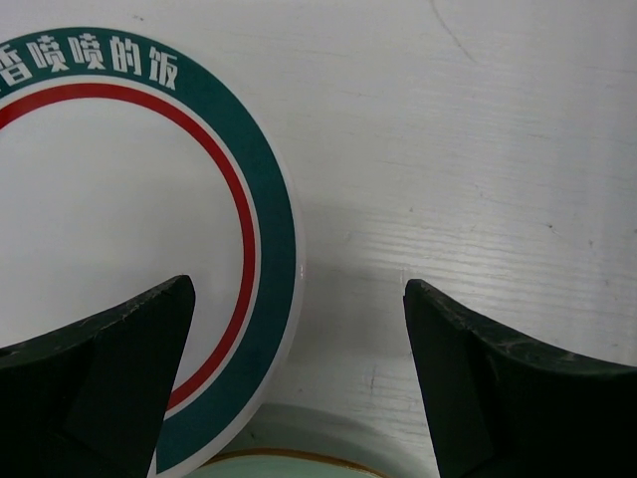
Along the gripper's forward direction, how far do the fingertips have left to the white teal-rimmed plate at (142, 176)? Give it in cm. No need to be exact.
6
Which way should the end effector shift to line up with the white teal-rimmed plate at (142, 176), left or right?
left
